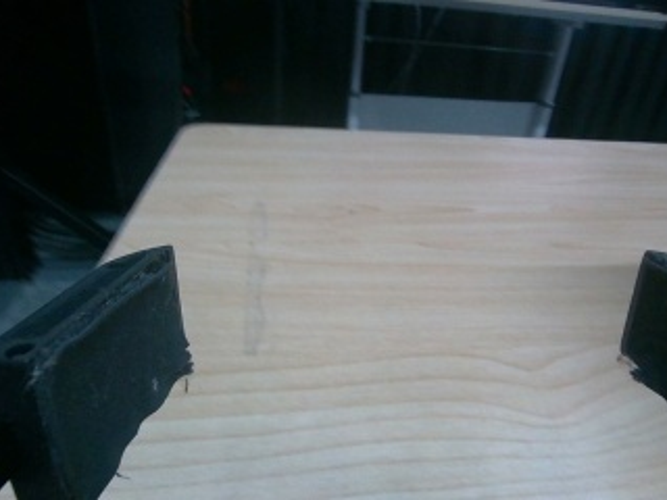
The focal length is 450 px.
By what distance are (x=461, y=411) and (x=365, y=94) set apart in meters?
1.394

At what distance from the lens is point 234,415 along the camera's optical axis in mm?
168

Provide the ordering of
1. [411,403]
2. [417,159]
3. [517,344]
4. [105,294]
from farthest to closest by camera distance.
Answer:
[417,159]
[517,344]
[411,403]
[105,294]

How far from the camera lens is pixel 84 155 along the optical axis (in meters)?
1.409

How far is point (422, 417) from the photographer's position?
0.560 feet

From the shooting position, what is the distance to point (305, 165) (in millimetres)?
395

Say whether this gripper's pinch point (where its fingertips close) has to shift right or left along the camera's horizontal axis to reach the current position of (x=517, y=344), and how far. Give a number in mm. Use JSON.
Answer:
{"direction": "right", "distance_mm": 70}

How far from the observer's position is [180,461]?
0.151 meters

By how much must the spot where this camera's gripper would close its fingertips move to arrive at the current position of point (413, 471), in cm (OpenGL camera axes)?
(1.0, -6.9, -4.0)

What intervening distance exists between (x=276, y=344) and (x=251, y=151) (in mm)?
258

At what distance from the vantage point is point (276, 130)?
476 millimetres

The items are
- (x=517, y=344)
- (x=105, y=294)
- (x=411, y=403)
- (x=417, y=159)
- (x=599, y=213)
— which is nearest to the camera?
(x=105, y=294)

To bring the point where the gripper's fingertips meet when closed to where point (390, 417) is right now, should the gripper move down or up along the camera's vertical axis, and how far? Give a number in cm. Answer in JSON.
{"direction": "down", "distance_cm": 5.7}

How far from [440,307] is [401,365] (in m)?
0.050

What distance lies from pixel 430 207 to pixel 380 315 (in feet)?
0.460

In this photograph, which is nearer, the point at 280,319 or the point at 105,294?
the point at 105,294

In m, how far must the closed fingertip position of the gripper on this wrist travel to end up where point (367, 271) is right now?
0.145

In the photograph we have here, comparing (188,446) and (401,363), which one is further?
(401,363)

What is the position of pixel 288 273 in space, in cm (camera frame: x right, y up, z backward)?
(-2.4, -1.3, -25.1)

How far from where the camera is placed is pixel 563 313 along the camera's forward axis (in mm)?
232

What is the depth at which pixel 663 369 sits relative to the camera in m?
0.077

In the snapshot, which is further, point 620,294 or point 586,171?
point 586,171

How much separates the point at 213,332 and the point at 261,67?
4.651 feet

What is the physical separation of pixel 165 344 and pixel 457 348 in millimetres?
151

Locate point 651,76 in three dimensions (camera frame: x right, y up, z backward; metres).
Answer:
(1.069, 0.586, -1.447)

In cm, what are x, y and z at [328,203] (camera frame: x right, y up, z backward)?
(-0.3, 3.4, -33.2)

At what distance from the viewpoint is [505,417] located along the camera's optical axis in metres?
0.172
